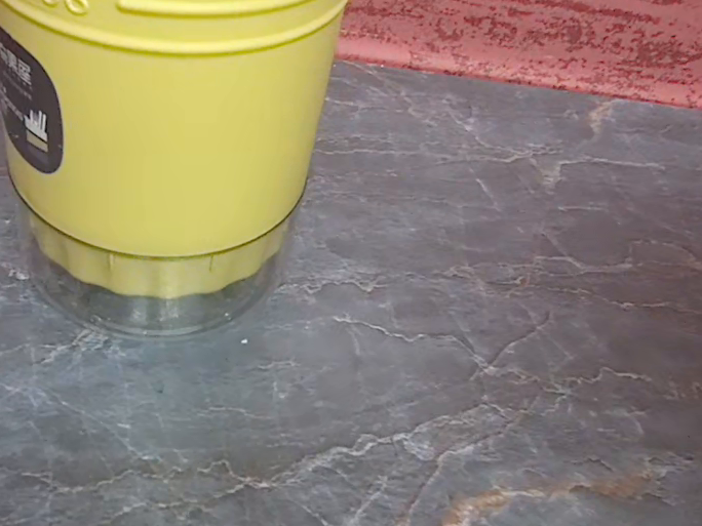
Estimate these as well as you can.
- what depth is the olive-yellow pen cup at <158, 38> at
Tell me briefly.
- Estimated at 16.2cm.
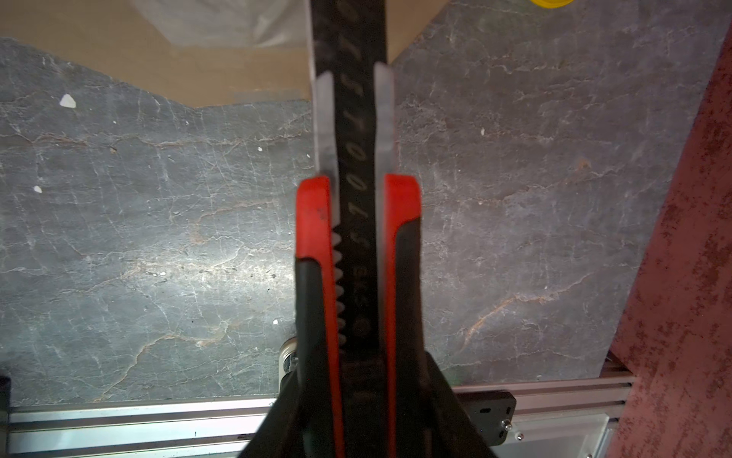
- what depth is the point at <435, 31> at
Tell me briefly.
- Estimated at 21.8cm.
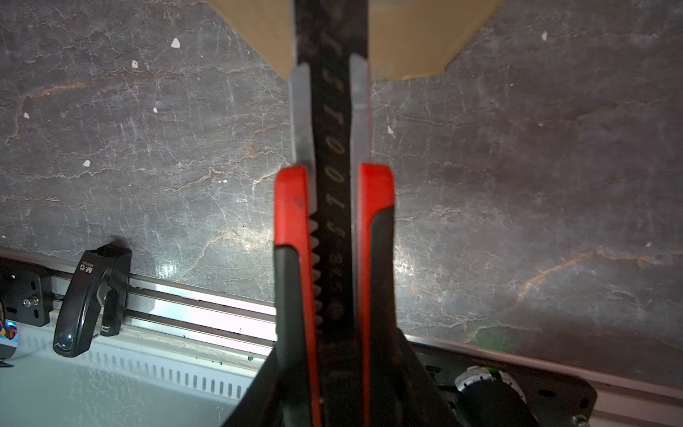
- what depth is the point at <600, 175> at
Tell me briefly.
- Estimated at 20.8cm.
